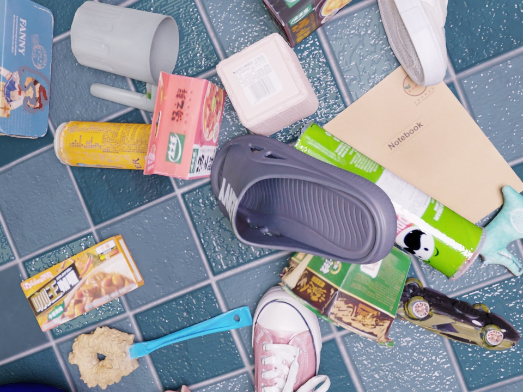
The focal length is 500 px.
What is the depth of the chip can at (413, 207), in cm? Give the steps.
Edge pixels: (294, 145), (476, 258)
Physical span parallel to the image plane ~ 24.8 cm
Span in the image = sqrt((476 - 294)**2 + (258 - 145)**2) = 214 px
Distance from the camera = focal length * physical span / span in the image = 500 * 24.8 / 214 = 57.9 cm
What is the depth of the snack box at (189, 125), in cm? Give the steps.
Edge pixels: (193, 77), (176, 178)
Physical span parallel to the image plane ~ 11.9 cm
Span in the image = sqrt((193 - 176)**2 + (178 - 77)**2) = 102 px
Distance from the camera = focal length * physical span / span in the image = 500 * 11.9 / 102 = 58.3 cm
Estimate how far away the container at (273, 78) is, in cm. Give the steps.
Edge pixels: (247, 46), (287, 126)
Physical span parallel to the image plane ~ 10.3 cm
Span in the image = sqrt((287 - 247)**2 + (126 - 46)**2) = 89 px
Distance from the camera = focal length * physical span / span in the image = 500 * 10.3 / 89 = 57.9 cm
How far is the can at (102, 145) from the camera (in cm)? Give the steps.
Edge pixels: (53, 141), (148, 146)
Physical span parallel to the image plane ~ 11.9 cm
Span in the image = sqrt((148 - 53)**2 + (146 - 141)**2) = 95 px
Distance from the camera = focal length * physical span / span in the image = 500 * 11.9 / 95 = 62.6 cm
